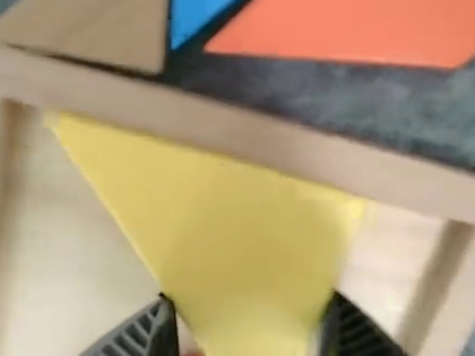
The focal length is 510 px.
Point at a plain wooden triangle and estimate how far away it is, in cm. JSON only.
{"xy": [95, 16], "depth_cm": 9.4}
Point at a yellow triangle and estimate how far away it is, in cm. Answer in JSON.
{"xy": [219, 229], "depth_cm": 11.2}
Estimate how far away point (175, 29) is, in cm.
9.6
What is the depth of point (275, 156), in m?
0.105
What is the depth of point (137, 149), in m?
0.105
